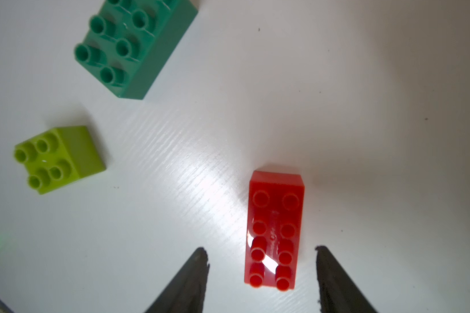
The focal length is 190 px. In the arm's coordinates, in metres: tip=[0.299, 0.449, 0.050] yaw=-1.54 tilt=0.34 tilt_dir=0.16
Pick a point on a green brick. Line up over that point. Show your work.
Green brick: pixel (140, 23)
Where the gripper would land: (258, 242)
Error right in the picture: about -0.065 m
Error up in the picture: about 0.112 m
Picture right, in the arm's axes = (cos(yaw), sin(yaw)) = (cos(-1.54), sin(-1.54)) = (0.031, -1.000)
Picture up, in the arm's axes = (-sin(yaw), cos(yaw)) = (1.000, 0.031)
Move = error right * picture right + error up * picture up = -0.065 * (0.031, -1.000) + 0.112 * (1.000, 0.031) = (0.110, 0.068) m
Target = tip + move = (0.299, 0.449) + (0.110, 0.068) = (0.409, 0.517) m
Distance to move = sqrt(0.110^2 + 0.068^2) = 0.129 m
Lined up before the move (within 0.02 m)? 0.129 >= 0.02, so no
